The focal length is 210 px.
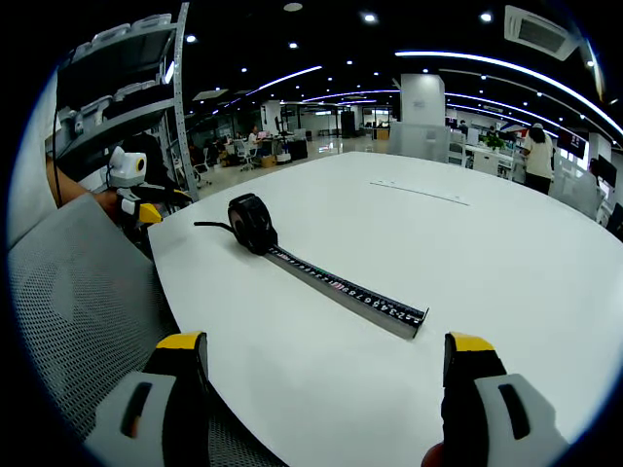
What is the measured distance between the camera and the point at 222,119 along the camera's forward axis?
17.485 feet

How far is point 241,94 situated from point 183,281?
22.995 ft

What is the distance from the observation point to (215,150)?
5.06 meters

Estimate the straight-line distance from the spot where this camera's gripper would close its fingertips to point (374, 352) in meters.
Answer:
0.07

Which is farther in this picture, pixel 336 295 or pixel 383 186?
pixel 383 186

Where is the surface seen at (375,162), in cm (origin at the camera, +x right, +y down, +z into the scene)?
(25.1, -34.2, 87.4)

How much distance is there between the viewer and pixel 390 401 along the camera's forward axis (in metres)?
0.12

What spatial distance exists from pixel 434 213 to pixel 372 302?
0.30m

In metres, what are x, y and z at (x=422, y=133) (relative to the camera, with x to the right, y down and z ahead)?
(0.719, -0.729, 1.182)

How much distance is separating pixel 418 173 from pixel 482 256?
0.53 metres

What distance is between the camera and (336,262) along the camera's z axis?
28.8cm

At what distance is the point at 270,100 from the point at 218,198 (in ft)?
21.67

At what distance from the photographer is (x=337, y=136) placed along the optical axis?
5611 millimetres

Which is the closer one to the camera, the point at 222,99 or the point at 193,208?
the point at 193,208

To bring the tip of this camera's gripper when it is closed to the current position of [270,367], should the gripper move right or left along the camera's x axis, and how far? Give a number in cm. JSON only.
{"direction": "left", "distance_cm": 5.0}

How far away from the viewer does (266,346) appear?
178 millimetres

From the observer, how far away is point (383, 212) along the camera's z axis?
0.42 m

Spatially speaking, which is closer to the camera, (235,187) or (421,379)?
(421,379)

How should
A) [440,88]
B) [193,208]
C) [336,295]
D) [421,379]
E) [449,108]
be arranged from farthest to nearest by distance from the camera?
1. [449,108]
2. [440,88]
3. [193,208]
4. [336,295]
5. [421,379]

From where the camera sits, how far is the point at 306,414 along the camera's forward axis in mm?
118

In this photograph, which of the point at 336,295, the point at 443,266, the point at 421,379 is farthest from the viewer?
the point at 443,266

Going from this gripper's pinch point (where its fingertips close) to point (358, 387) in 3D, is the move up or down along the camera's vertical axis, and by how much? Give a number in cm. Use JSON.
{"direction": "down", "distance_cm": 6.3}

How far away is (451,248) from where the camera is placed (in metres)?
0.29

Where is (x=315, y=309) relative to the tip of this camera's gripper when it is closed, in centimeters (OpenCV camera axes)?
(-0.8, 1.7, 9.2)

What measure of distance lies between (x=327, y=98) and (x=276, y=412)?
23.380ft

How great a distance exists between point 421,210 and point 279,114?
21.614 ft

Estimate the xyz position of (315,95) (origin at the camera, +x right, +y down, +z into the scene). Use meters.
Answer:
(-0.133, -4.603, 5.543)
